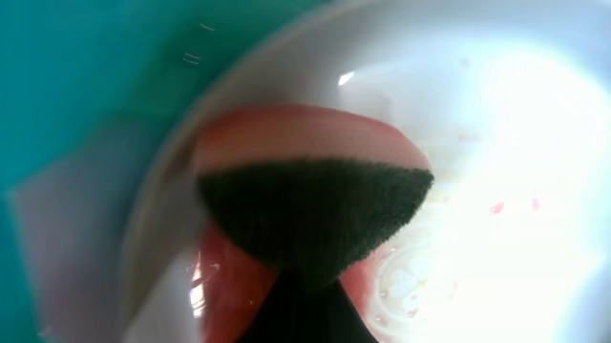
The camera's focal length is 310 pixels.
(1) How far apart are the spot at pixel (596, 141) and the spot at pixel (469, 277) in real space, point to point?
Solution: 6.1 centimetres
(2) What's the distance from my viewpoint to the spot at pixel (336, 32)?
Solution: 8.4 centimetres
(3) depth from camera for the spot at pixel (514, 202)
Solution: 10.3 centimetres
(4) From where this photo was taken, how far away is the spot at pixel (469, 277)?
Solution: 11.1 centimetres
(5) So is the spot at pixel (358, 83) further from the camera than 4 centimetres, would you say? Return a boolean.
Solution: True
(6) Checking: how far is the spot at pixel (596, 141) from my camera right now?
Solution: 10.0 centimetres
